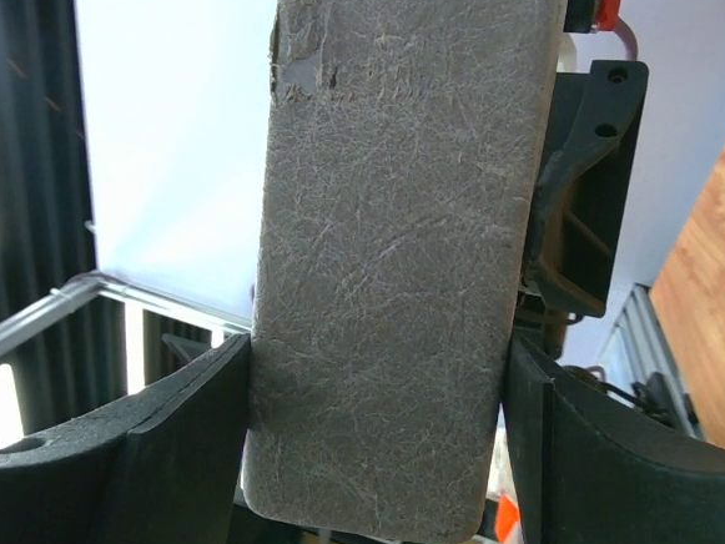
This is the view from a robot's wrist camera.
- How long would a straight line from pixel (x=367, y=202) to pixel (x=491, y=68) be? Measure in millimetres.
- That's roughly 40 mm.
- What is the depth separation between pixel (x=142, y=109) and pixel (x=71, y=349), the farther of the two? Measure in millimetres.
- Looks like 2191 mm.
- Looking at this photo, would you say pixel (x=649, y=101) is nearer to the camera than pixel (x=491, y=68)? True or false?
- false
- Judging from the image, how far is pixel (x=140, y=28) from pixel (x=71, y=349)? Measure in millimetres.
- Somewhere around 2709 mm.
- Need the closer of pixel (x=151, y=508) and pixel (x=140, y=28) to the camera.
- That would be pixel (x=151, y=508).
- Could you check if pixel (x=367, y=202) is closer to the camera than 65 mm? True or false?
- false
